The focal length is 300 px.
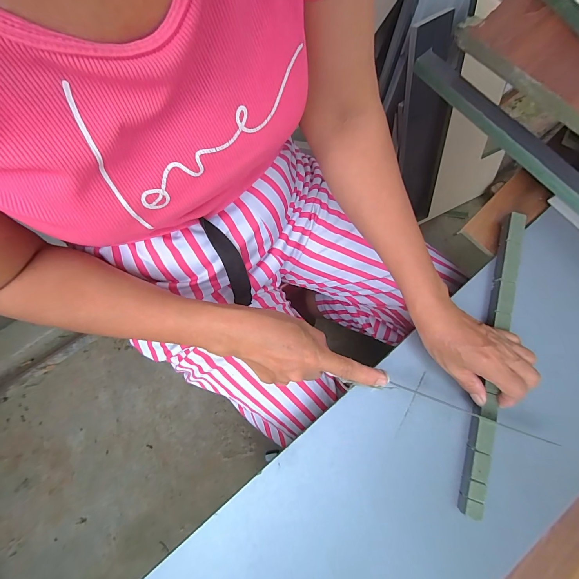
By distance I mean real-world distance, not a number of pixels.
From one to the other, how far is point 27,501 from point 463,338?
116.9 cm

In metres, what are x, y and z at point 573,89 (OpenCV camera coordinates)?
(0.295, -0.208, 0.314)

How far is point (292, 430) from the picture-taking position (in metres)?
0.405

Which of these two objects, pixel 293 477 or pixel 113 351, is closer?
pixel 293 477

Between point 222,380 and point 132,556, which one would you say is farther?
point 132,556

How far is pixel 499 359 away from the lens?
11.48 inches

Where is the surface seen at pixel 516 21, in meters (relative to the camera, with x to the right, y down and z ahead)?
(0.246, -0.291, 0.328)

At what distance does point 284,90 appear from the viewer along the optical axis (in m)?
0.201

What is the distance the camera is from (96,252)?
297 millimetres

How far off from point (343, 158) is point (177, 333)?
22.8cm

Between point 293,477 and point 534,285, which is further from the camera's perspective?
point 534,285

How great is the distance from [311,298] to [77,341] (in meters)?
0.762

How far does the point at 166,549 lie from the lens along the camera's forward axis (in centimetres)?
79.8

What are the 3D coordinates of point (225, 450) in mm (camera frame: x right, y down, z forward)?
(-184, 462, 855)

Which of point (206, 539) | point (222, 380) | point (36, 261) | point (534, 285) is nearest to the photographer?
point (36, 261)

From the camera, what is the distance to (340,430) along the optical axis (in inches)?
13.23

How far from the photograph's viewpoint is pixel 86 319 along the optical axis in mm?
252

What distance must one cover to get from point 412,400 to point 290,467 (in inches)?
6.03

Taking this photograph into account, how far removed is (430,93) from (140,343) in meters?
0.819

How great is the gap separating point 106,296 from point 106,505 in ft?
2.885

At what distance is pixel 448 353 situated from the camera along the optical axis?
305 mm

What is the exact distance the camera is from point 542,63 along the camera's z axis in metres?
0.326

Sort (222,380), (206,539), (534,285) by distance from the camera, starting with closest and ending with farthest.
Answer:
(206,539), (222,380), (534,285)
